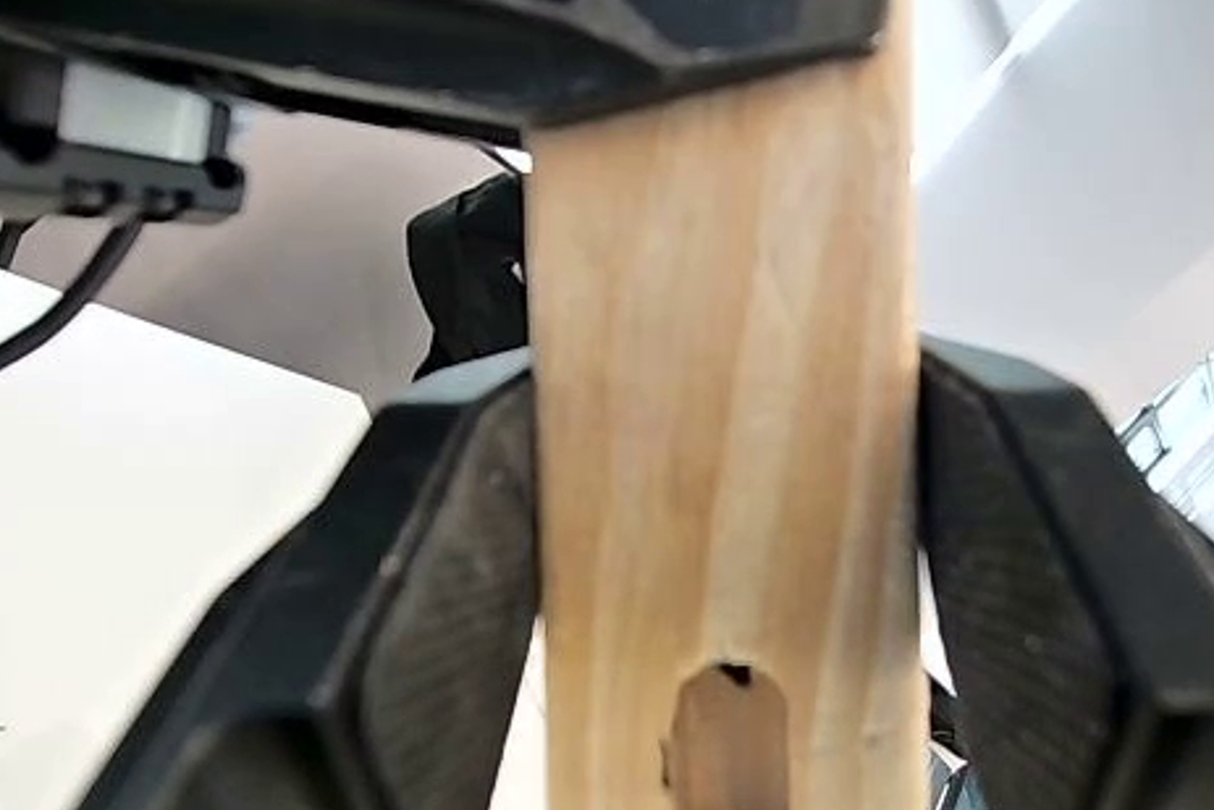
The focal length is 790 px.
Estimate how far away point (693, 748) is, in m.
0.09
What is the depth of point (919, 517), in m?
0.08
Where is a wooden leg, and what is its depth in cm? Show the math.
Position in the image: (717, 239)
Opposite edges: (533, 301), (910, 296)
Apparent size = √((910 − 533)² + (301 − 296)²) = 377 px
Real size ≈ 3.9 cm
Distance from the camera = focal length × real size ÷ apparent size = 790 × 3.9 ÷ 377 = 8.2 cm
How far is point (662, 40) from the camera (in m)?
0.07
